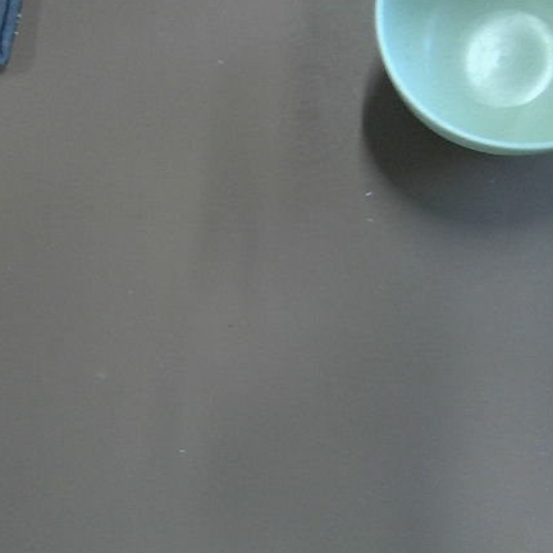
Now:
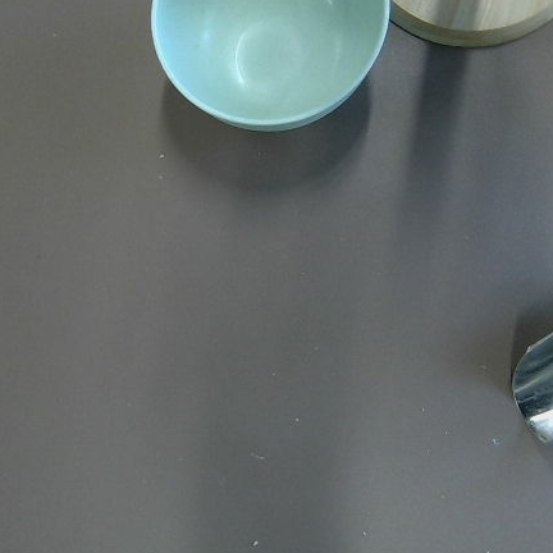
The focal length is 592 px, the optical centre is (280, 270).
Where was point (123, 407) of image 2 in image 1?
[345, 502]
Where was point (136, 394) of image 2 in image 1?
[359, 486]
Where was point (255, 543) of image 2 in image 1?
out of view
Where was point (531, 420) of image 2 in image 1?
out of view
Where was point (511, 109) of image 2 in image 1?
out of view
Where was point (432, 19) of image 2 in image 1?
out of view
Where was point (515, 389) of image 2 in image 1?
out of view
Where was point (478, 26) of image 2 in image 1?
out of view
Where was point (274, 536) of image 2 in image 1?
out of view
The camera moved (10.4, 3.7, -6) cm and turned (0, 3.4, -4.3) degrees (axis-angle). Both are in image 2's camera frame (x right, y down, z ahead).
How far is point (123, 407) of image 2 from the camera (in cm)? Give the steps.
Same point in image 1: (345, 502)
Lens distortion: small
With the camera's turn undone = (345, 502) rotated by (0, -3.4, 4.3) degrees = (292, 504)
Disparity in x = 292 - 123 = 169 px
Pixels from centre = 292 - 280 = 12 px
Depth = (focal length * move right - pixels from centre * move ahead) / disparity = (592 * 10.4 - 12 * (-6)) / 169 = (6156.8 - (-72)) / 169 = 6228.8 / 169 = 36.9 cm
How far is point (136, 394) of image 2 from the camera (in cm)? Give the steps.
Same point in image 1: (359, 486)
Lens distortion: small
With the camera's turn undone = (359, 486) rotated by (0, -3.4, 4.3) degrees = (307, 489)
Disparity in x = 307 - 136 = 171 px
Pixels from centre = 307 - 280 = 27 px
Depth = (focal length * move right - pixels from centre * move ahead) / disparity = (592 * 10.4 - 27 * (-6)) / 171 = (6156.8 - (-162)) / 171 = 6318.8 / 171 = 37.0 cm
